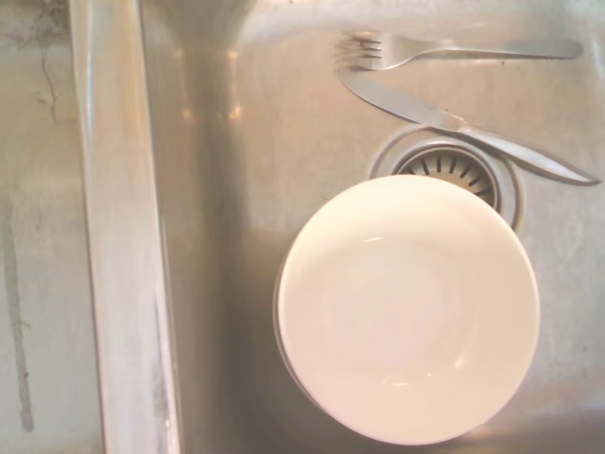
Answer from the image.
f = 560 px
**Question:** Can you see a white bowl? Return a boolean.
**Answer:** True

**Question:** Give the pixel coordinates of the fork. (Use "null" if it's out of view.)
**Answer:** x=444, y=46

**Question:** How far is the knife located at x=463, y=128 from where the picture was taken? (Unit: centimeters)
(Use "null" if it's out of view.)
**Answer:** 45.2

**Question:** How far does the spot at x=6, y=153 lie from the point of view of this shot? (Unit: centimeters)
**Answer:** 42.8

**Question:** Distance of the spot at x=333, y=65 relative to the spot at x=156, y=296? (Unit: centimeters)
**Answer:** 27.8

